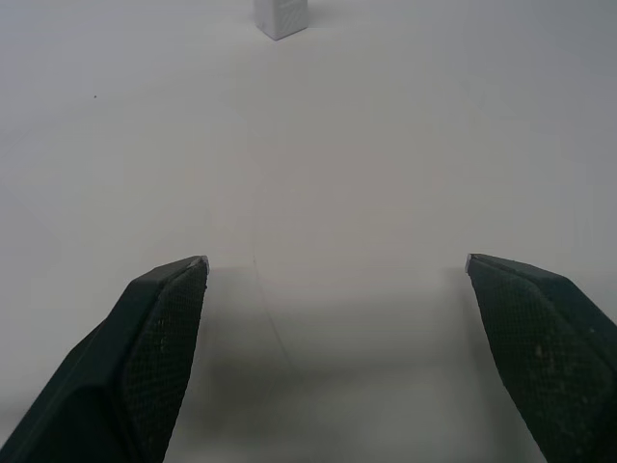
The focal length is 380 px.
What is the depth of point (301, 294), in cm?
11.2
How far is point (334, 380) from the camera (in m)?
0.101
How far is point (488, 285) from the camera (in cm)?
9.0
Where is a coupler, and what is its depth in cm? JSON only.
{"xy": [281, 17], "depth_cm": 18.5}
